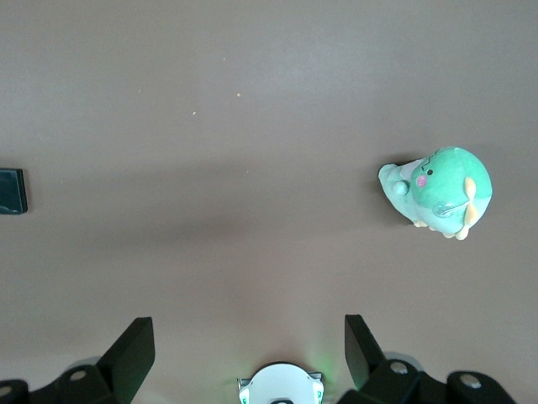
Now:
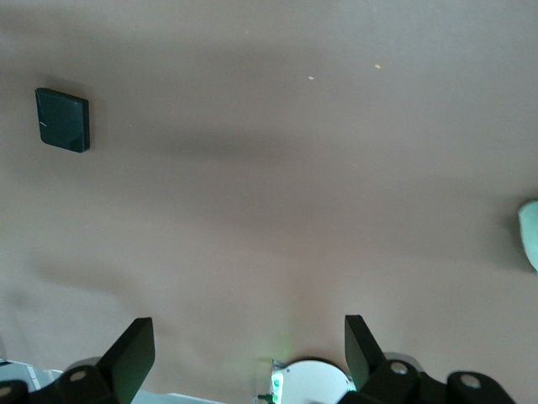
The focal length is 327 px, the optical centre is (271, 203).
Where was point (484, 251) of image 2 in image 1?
[369, 215]
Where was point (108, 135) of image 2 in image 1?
[44, 194]
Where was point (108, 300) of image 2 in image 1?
[64, 361]
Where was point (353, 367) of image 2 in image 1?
on the gripper
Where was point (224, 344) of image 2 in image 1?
[187, 376]
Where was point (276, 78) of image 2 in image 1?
[168, 119]
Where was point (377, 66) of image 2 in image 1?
[238, 95]
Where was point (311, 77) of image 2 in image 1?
[194, 112]
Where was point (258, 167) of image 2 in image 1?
[173, 191]
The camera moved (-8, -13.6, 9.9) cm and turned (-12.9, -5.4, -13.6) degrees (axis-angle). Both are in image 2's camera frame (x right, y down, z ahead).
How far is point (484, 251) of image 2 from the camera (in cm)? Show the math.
In image 1: (369, 215)
Lens distortion: small
Without the rotation = (369, 215) rotated by (12.9, 5.4, 13.6) degrees = (408, 168)
Disparity in y = 168 - 251 = -83 px
Pixels from centre = 168 - 203 = -35 px
Depth = (focal length * move down - pixels from centre * move ahead) / disparity = (327 * (-13.6) - (-35) * 9.9) / (-83) = (-4447.2 - (-346.5)) / (-83) = -4100.7 / (-83) = 49.4 cm
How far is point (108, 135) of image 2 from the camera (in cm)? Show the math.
In image 1: (44, 194)
Lens distortion: small
Without the rotation = (44, 194) rotated by (12.9, 5.4, 13.6) degrees = (94, 72)
Disparity in y = 72 - 135 = -63 px
Pixels from centre = 72 - 203 = -131 px
Depth = (focal length * move down - pixels from centre * move ahead) / disparity = (327 * (-13.6) - (-131) * 9.9) / (-63) = (-4447.2 - (-1296.9)) / (-63) = -3150.3 / (-63) = 50.0 cm
